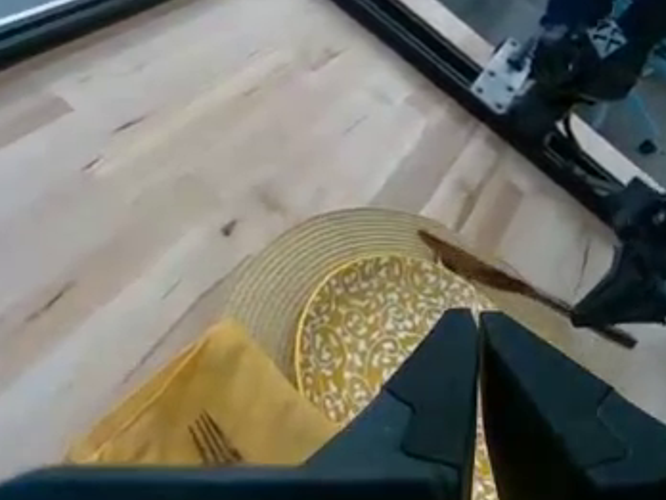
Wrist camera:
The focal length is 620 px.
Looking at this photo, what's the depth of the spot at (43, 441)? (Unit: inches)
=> Depth: 14.5 in.
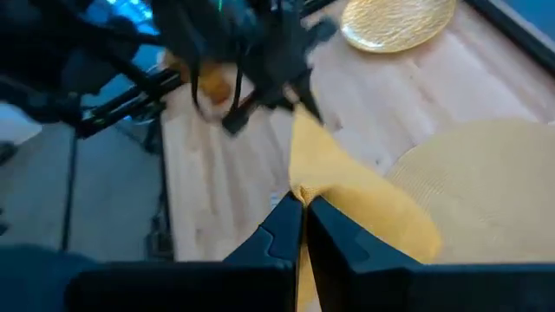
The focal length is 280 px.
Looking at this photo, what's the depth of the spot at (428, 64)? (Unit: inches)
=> Depth: 20.8 in.
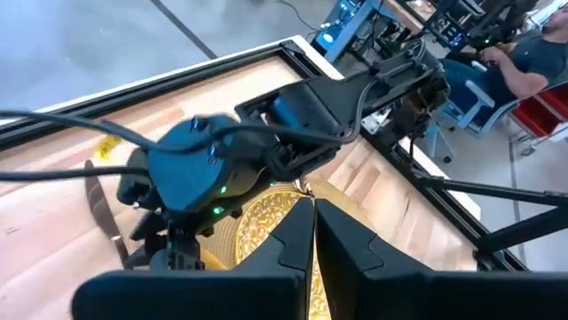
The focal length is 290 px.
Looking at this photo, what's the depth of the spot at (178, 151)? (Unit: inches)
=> Depth: 8.4 in.
